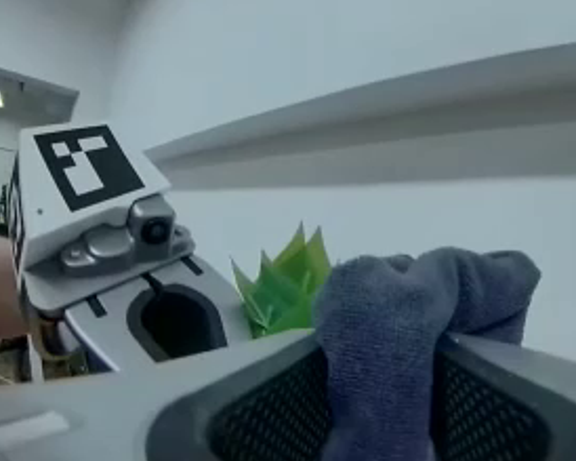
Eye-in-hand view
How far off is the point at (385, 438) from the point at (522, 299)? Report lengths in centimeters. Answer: It comes to 6.8 cm.
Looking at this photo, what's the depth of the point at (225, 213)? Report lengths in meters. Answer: About 1.140 m from the camera.
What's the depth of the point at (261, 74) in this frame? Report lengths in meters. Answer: About 0.753 m from the camera.
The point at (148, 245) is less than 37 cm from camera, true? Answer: yes
